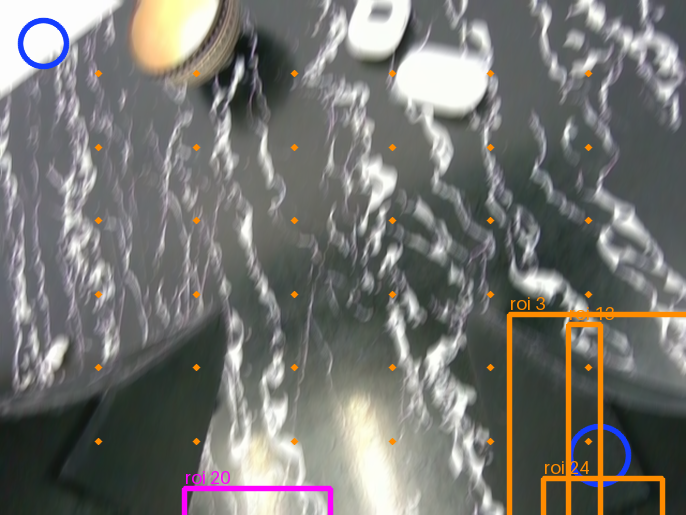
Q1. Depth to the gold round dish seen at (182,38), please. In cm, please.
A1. Maybe 38 cm.

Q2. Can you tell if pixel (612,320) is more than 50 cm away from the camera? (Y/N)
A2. N

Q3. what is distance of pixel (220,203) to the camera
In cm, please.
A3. Roughly 39 cm from the viewpoint.

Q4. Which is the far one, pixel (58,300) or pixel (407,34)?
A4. That would be pixel (58,300).

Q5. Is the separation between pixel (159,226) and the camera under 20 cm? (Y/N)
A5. N

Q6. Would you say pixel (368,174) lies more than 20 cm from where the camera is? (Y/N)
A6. Y

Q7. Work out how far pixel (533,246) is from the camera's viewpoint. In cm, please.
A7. Looks like 28 cm.

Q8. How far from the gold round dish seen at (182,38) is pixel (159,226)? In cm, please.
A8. Best guess: 18 cm.

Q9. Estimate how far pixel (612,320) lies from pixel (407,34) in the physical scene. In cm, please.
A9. The distance is about 26 cm.

